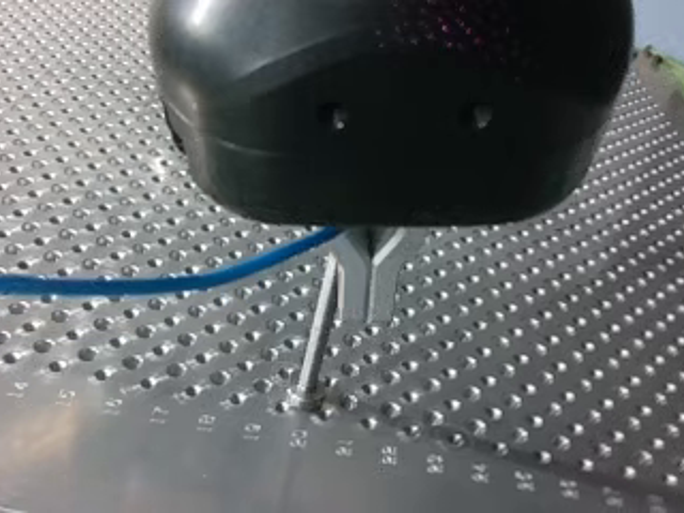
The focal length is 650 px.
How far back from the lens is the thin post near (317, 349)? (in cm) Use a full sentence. Relative to the camera, the thin post near (317, 349) sits at a depth of 27.5 cm.
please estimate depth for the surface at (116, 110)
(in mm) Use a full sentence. In this image, the depth of the surface at (116, 110) is roughly 464 mm.
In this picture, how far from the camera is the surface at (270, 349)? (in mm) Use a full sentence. The surface at (270, 349) is at a depth of 314 mm.
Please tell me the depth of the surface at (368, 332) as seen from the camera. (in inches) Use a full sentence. Seen from the camera, the surface at (368, 332) lies at a depth of 13.4 in.
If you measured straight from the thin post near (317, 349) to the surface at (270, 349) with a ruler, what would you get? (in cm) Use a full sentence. The vector from the thin post near (317, 349) to the surface at (270, 349) has a length of 4.7 cm.
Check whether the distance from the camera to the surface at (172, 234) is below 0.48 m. yes
